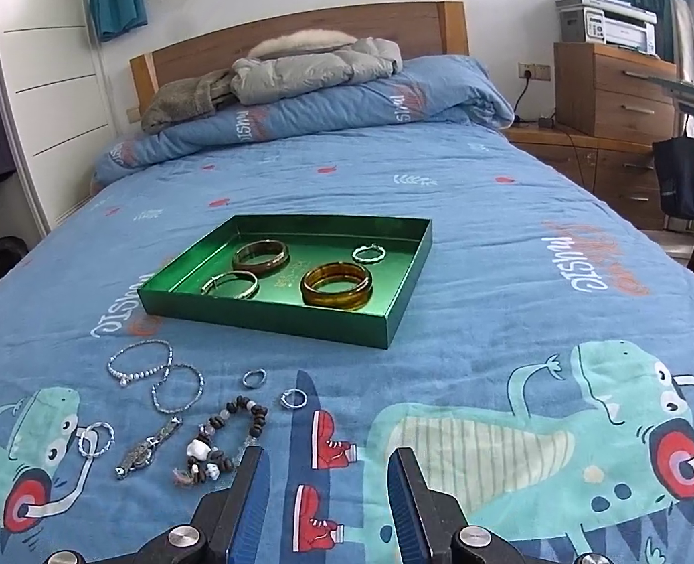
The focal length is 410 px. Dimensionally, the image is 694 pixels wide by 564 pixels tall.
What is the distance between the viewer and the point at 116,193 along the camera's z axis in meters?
1.156

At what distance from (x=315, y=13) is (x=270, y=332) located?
1.734m

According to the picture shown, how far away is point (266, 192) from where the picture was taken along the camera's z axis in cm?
80.8

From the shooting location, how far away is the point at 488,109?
4.452 ft

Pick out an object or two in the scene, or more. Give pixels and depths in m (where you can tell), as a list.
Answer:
- watch (146, 449): 0.288 m
- beaded bracelet (222, 438)
- pearl necklace (137, 358)
- green tray (277, 320): 0.383 m
- twisted silver bangle (96, 438)

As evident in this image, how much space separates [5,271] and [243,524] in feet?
5.935

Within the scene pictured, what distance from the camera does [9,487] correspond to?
254 mm

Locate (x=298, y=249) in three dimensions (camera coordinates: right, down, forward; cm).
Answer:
(-6.4, -4.4, 54.6)

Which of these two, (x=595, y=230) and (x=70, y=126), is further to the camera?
(x=70, y=126)

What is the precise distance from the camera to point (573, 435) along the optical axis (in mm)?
249

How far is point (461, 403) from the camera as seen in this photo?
0.958 ft

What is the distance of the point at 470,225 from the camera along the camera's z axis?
57.0cm

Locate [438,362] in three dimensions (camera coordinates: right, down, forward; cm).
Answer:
(7.6, 6.5, 33.3)

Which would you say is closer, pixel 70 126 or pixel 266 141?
pixel 266 141

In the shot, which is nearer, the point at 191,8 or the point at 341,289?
the point at 341,289

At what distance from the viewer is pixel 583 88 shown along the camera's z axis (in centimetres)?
145.7

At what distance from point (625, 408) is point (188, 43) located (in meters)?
2.083

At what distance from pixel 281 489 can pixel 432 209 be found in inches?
19.56
